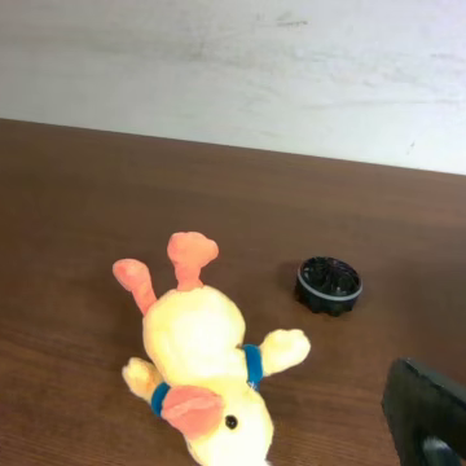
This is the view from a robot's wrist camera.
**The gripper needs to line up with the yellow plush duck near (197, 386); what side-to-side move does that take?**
Approximately 0.2 inches to the right.

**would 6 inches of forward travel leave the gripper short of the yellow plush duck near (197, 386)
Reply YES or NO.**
NO.

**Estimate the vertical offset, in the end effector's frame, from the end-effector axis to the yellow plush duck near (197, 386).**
Around 4.0 inches down, I think.

